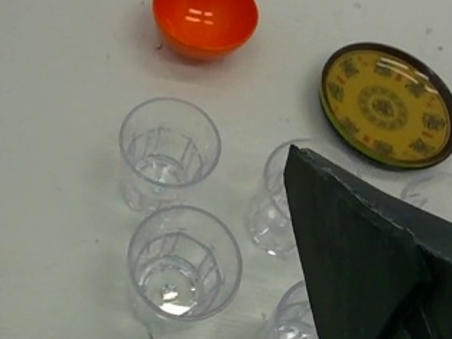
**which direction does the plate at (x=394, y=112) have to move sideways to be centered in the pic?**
left

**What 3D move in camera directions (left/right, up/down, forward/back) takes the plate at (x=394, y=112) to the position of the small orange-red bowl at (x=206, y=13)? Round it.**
left 0.19 meters, up 0.11 meters, forward 0.03 meters

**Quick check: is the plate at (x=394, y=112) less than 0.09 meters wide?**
no

